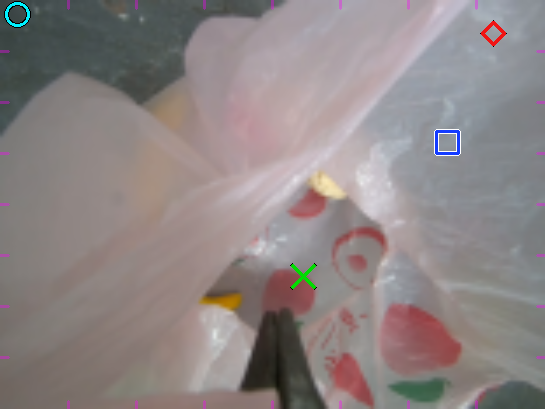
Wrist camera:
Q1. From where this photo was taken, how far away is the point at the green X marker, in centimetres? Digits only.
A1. 26.7

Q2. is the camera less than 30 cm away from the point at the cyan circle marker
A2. Yes.

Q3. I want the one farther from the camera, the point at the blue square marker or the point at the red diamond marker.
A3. point at the blue square marker

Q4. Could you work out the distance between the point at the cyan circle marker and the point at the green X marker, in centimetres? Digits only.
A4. 33.0

